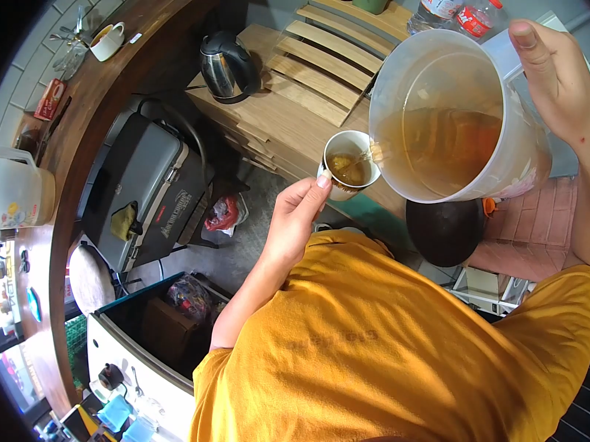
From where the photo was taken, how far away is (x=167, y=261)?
58.78 inches

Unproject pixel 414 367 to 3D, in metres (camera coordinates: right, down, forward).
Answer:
(0.094, 0.119, 0.137)

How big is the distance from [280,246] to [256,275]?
0.059m

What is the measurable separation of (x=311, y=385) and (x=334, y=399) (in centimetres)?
2.4

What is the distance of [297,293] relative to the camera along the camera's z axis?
0.276m

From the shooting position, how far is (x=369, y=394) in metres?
0.127

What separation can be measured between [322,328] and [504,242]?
28.67 inches

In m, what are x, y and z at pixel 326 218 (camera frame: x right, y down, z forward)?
(0.202, -0.017, 1.458)

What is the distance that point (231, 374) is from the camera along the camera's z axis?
187 millimetres

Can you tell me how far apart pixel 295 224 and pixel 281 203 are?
0.041 meters

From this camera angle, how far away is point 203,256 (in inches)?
54.93

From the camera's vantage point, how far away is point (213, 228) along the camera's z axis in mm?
1184

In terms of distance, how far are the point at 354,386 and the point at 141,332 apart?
1164 mm

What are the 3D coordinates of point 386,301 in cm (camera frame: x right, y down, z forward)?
(9.7, 8.7, 21.8)

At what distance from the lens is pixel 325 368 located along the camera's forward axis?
159 mm

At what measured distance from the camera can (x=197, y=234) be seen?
1.032 meters

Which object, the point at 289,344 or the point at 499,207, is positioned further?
the point at 499,207

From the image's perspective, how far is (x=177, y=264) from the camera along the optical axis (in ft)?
4.804

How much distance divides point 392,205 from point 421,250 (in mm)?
168
